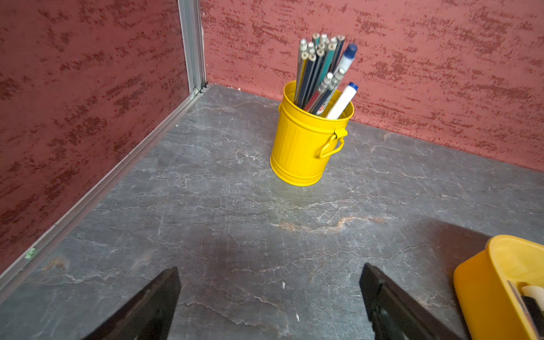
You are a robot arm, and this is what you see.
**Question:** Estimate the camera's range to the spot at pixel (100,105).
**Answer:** 27.2cm

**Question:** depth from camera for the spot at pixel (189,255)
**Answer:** 20.9cm

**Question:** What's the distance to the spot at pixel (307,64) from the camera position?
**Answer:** 16.8cm

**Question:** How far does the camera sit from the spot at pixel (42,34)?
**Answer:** 19.6cm

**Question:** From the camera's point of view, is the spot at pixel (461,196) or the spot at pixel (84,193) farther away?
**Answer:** the spot at pixel (461,196)

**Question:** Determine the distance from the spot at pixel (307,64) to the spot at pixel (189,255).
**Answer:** 21.6cm

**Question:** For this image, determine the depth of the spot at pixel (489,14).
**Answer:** 32.5cm

